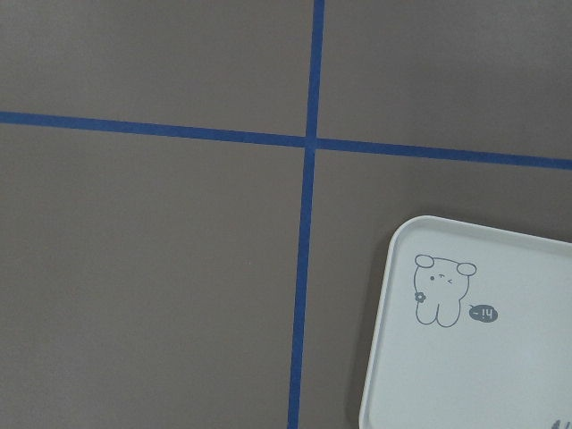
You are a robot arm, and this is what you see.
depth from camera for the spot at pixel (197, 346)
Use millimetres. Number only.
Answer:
366
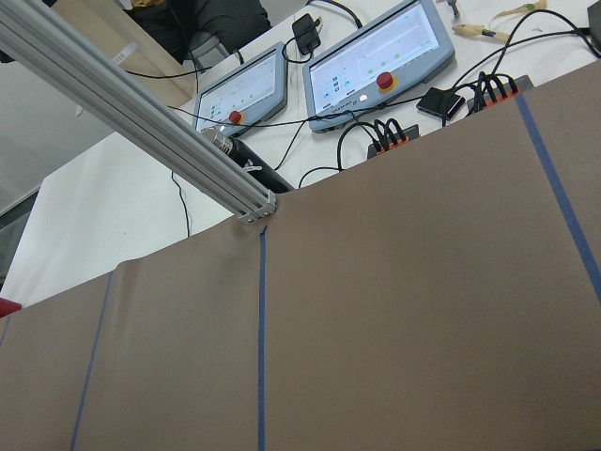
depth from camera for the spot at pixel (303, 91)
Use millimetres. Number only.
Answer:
982
